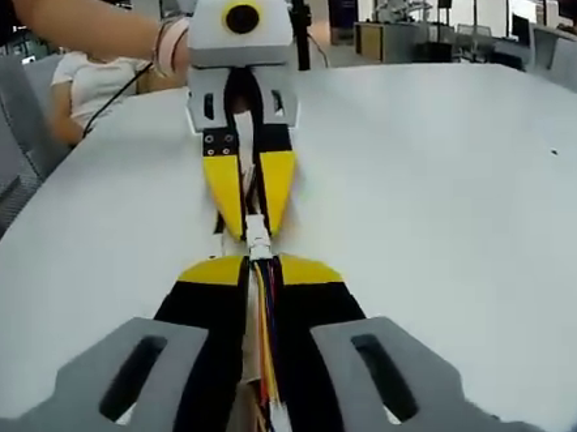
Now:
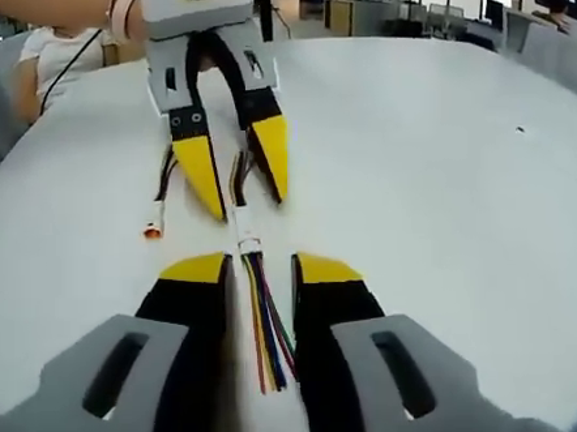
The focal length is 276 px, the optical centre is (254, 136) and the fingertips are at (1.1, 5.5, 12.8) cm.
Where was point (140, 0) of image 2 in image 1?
[186, 35]
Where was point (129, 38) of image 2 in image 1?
[175, 71]
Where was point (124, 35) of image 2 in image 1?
[170, 69]
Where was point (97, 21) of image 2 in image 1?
[142, 54]
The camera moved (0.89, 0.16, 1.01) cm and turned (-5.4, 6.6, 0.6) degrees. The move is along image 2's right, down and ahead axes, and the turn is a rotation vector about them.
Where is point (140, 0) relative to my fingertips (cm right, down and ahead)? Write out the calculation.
Match in image 1: (186, 35)
Lens distortion: too large to triangulate
Estimated depth ≈ 19.9 cm
Right of the camera ≈ -9.7 cm
Down from the camera ≈ -11.5 cm
From the fingertips = (right, down, depth) - fingertips = (-9.7, -11.5, 19.9) - (1.1, 5.5, 12.8) = (-10.8, -17.0, 7.1) cm
Is that point where the fingertips would close? no
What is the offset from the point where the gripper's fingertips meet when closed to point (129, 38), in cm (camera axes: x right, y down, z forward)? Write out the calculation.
Match in image 1: (175, 71)
Lens distortion: too large to triangulate
Estimated depth ≈ 21.8 cm
Right of the camera ≈ -11.2 cm
Down from the camera ≈ -8.8 cm
From the fingertips = (right, down, depth) - fingertips = (-11.2, -8.8, 21.8) - (1.1, 5.5, 12.8) = (-12.3, -14.3, 9.0) cm
Is that point where the fingertips would close? no
